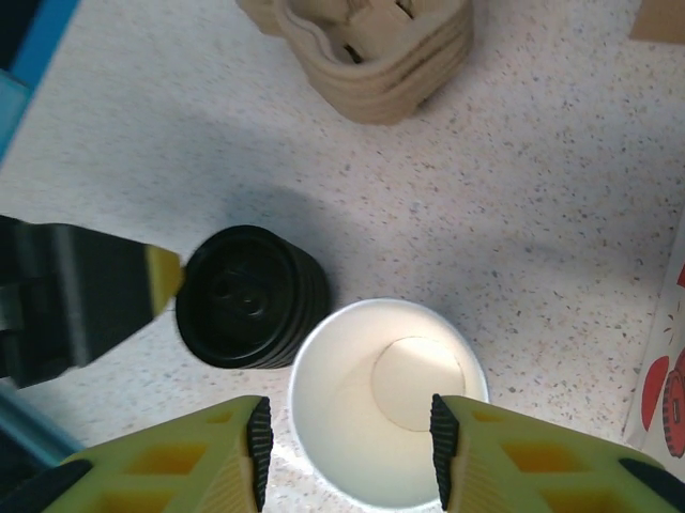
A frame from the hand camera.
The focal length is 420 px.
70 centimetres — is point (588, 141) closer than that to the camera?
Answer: yes
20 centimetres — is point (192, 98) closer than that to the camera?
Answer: no
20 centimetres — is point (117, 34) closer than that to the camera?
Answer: no
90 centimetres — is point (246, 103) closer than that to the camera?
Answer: yes
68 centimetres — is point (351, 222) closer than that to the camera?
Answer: yes
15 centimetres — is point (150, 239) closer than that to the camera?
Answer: no
